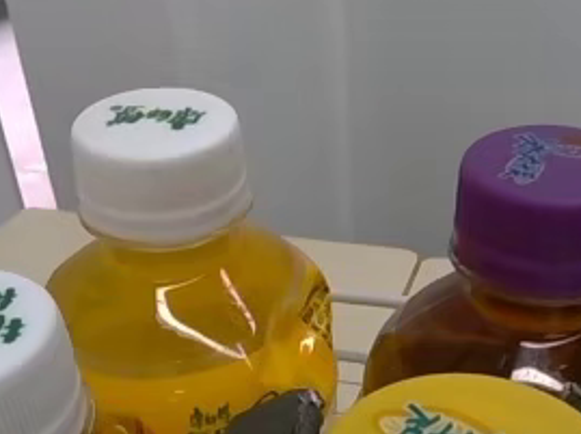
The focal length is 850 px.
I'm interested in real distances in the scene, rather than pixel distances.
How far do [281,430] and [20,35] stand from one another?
35.05 inches

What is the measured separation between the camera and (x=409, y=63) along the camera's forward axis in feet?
2.796

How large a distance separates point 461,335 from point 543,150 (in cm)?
3.2

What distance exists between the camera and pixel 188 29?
86.4cm

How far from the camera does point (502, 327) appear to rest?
0.130 m

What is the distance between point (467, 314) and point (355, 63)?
74.9 cm

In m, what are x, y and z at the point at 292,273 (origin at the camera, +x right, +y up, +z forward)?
(0.001, -0.012, 0.176)

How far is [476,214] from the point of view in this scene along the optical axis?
12.5 centimetres

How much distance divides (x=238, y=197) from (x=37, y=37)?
2.620 feet

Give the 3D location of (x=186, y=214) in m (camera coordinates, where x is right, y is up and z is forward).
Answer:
(-0.017, 0.000, 0.150)

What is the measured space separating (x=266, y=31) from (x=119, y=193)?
2.435 ft

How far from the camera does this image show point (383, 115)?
87.6cm

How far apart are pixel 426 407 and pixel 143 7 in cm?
81.9

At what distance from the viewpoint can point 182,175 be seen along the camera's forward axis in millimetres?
148

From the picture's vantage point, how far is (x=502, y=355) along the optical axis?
0.129 meters

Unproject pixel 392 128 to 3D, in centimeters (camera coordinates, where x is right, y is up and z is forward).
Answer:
(10.5, 8.8, 87.8)

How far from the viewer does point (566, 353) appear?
0.127 meters

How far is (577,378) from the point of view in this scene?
0.414ft
